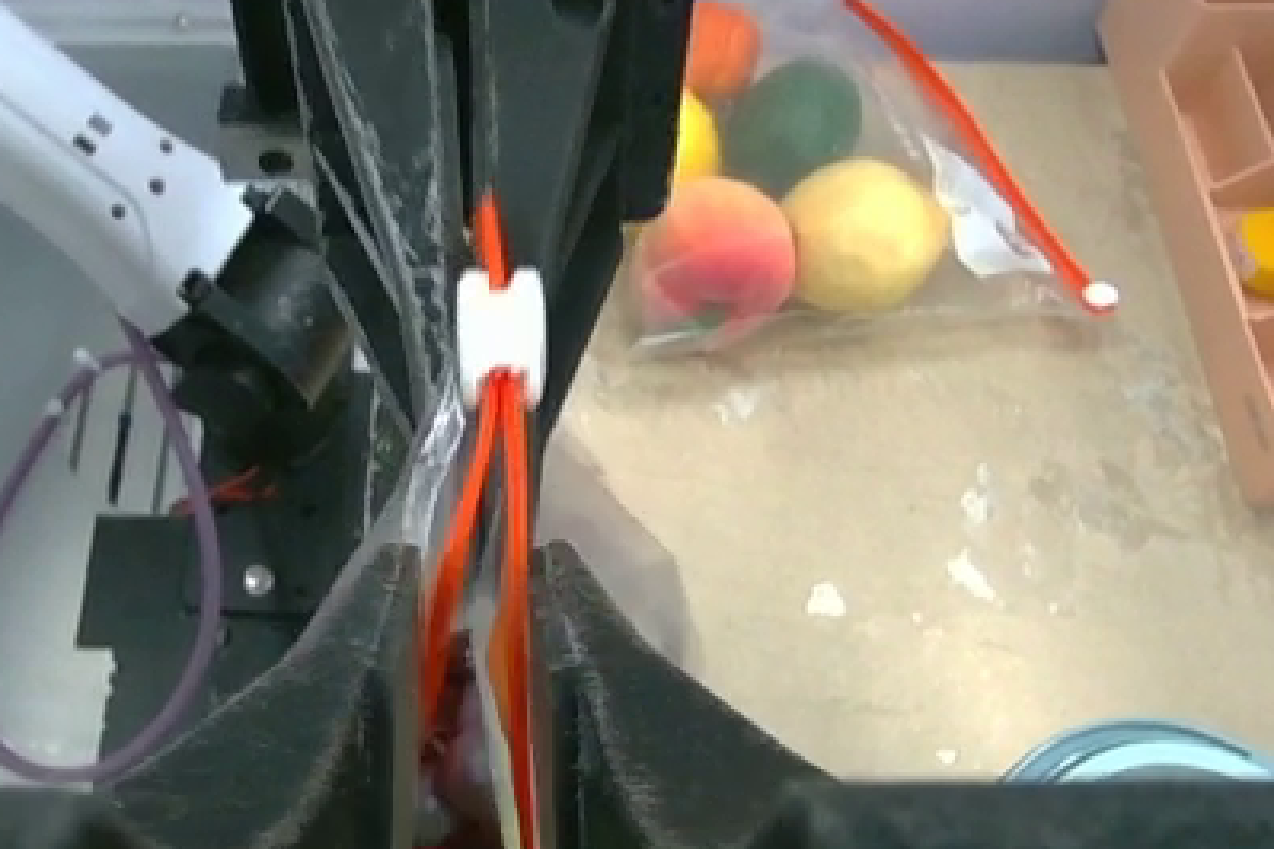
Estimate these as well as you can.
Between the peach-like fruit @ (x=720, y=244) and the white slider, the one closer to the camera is the white slider.
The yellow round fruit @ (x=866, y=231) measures 7.5 cm across.
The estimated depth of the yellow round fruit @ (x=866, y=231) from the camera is 59.8 cm.
